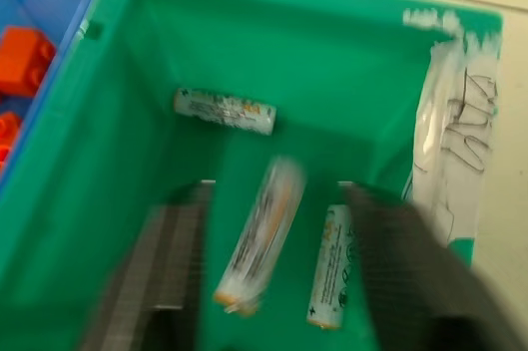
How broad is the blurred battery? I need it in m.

0.018

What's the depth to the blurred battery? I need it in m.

0.162

